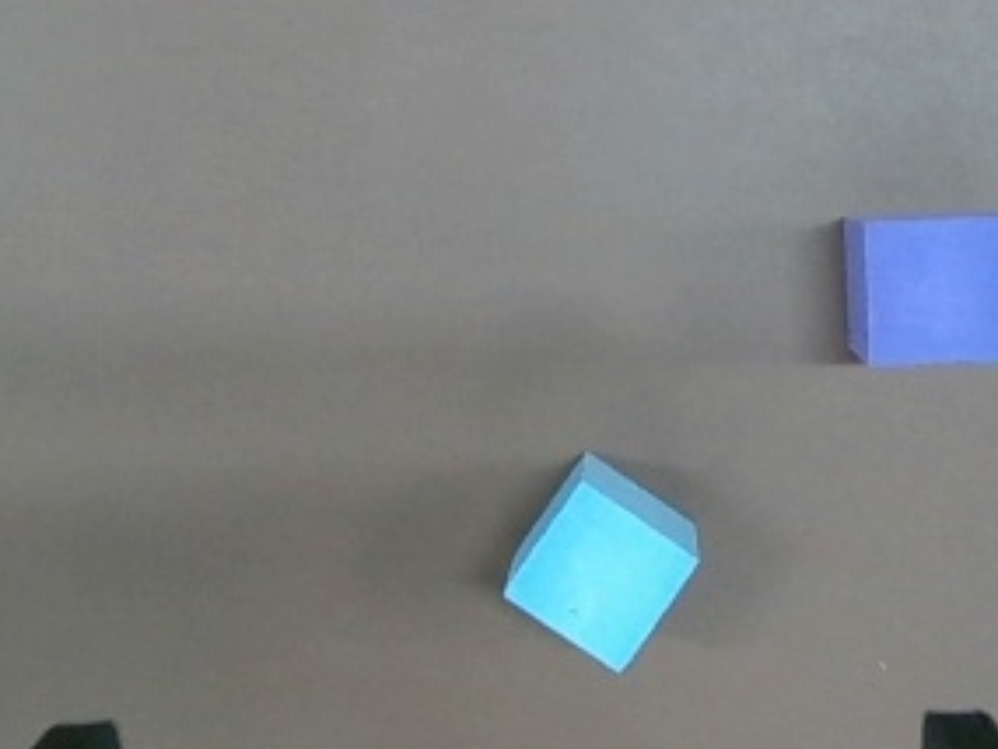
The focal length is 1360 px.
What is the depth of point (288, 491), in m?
0.621
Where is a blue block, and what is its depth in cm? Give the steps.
Pixel: (611, 554)
Opposite edges: (541, 521), (666, 605)
Apparent size = √((666 - 541)² + (605 - 521)²) = 151 px
Physical size ≈ 6.2 cm
Distance from the camera = focal length · physical size / apparent size = 1360 · 6.2 / 151 = 55.8 cm
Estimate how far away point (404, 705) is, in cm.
62.6
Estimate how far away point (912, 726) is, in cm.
62.1
